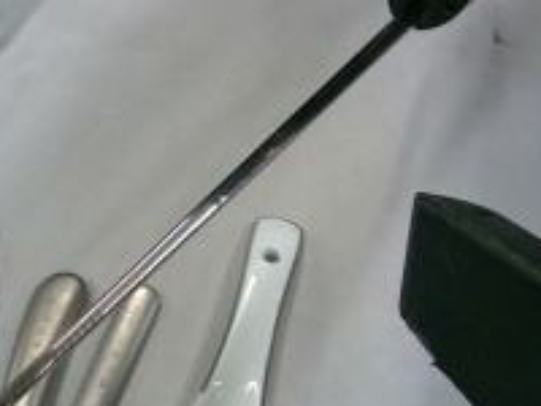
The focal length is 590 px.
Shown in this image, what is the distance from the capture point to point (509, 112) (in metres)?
0.259

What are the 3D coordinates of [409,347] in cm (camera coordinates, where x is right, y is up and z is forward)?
(4.4, -4.7, 20.5)

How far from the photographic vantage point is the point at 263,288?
0.205m

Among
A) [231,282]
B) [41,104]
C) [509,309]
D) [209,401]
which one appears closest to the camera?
[509,309]

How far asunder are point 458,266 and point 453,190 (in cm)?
15.0

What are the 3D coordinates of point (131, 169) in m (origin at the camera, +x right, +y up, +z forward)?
(-0.055, 0.013, 0.226)

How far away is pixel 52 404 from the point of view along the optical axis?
0.180 meters

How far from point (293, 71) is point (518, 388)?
194 mm

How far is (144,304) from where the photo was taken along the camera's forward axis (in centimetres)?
20.0

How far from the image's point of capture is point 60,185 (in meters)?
0.219

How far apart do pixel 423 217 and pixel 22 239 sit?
156mm

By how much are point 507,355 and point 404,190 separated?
15.2cm

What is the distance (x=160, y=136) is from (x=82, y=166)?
0.034 metres

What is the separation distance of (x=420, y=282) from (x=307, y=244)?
0.384 ft

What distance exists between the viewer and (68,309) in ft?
0.636

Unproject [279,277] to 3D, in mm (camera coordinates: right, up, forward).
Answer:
(2, -26, 208)

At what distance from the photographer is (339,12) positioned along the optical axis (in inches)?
10.98

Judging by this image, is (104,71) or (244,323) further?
(104,71)

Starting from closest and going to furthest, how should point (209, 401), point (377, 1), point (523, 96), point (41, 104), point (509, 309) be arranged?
point (509, 309) < point (209, 401) < point (41, 104) < point (523, 96) < point (377, 1)

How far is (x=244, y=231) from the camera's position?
21.9 centimetres

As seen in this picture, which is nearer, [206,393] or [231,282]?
[206,393]

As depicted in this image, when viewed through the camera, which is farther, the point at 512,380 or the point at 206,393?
the point at 206,393

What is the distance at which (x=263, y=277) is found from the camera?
0.678 feet
